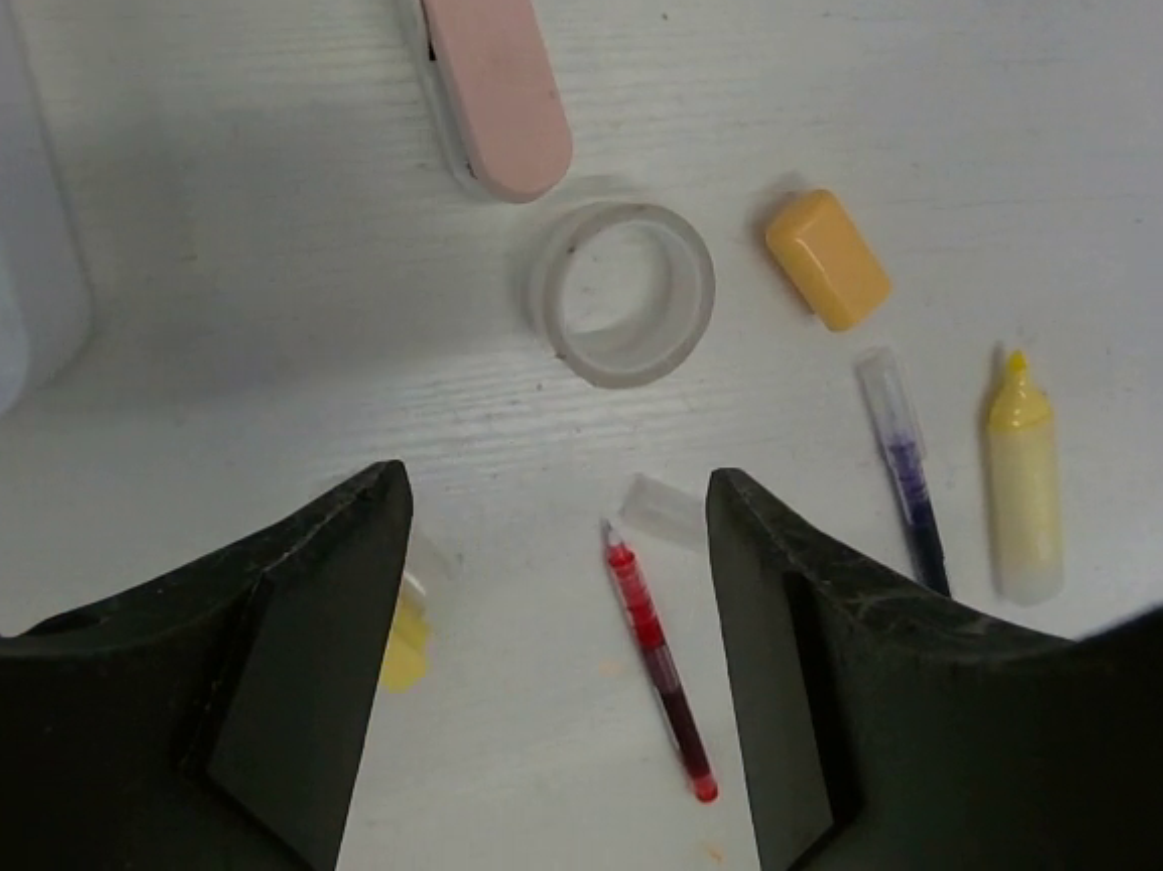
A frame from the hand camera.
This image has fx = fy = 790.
> Order the yellow marker at pixel (x=1022, y=418) and the yellow eraser at pixel (x=821, y=251) by distance to the camera: which is closest? Tell me briefly.
It's the yellow eraser.
> Width across the yellow eraser at pixel (x=821, y=251), please. Tell me briefly.
2.3 centimeters, roughly.
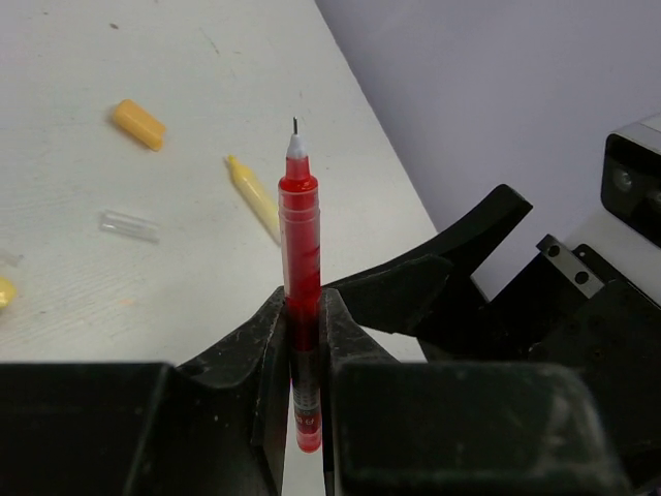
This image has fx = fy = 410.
> Order the red pen and the yellow marker at pixel (x=131, y=118) by distance to the camera: which is closest? Tell me briefly.
It's the red pen.
